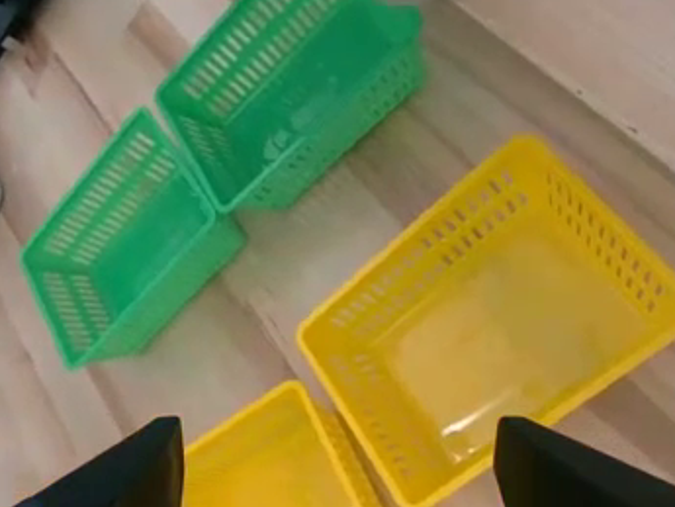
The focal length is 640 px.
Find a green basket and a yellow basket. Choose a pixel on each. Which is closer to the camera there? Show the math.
Green basket: at (304, 65), depth ≈ 42.7 cm
Yellow basket: at (517, 300), depth ≈ 33.5 cm
Compare the depths: 33.5 < 42.7
Closer: yellow basket
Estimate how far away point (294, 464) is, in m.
0.392
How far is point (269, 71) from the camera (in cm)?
43.3
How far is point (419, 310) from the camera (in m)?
0.362
